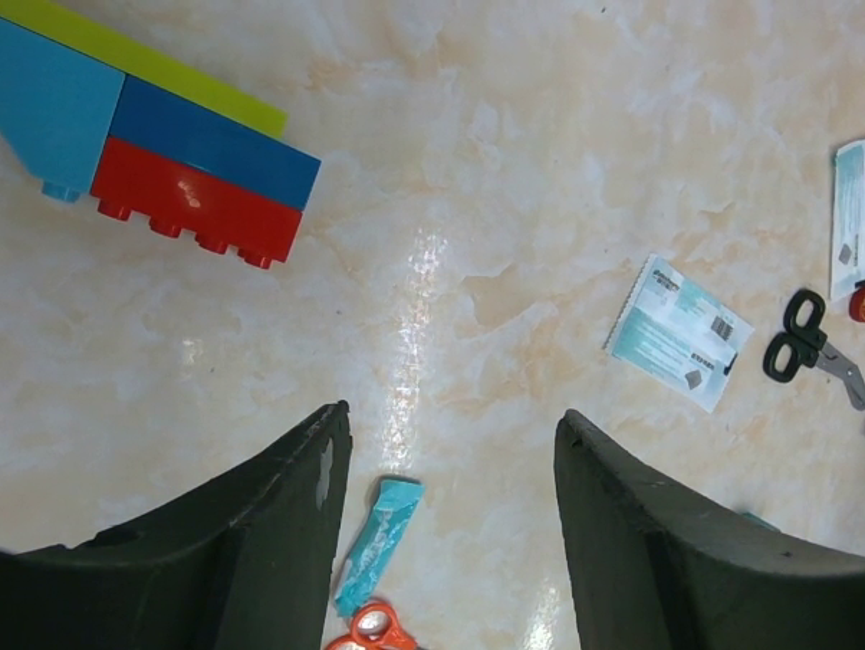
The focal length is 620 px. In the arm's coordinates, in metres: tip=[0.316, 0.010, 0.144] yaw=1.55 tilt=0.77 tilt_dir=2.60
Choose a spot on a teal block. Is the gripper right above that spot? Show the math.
Teal block: pixel (45, 89)
Going straight down, the gripper lands at: (313, 330)
Offset right in the image ≈ -0.083 m
Offset up in the image ≈ 0.084 m
Image right, in the arm's axes = (cos(yaw), sin(yaw)) = (cos(1.55), sin(1.55)) = (0.021, 1.000)
Image up, in the arm's axes = (-sin(yaw), cos(yaw)) = (-1.000, 0.021)
Move = offset right × image right + offset up × image up = -0.083 × (0.021, 1.000) + 0.084 × (-1.000, 0.021) = (-0.086, -0.081) m
Goal = tip + move = (0.316, 0.010) + (-0.086, -0.081) = (0.230, -0.071) m
Length of the move = √((-0.086)² + (-0.081)²) = 0.118 m
Lined up (within 0.02 m)? 0.118 ≥ 0.02, so no
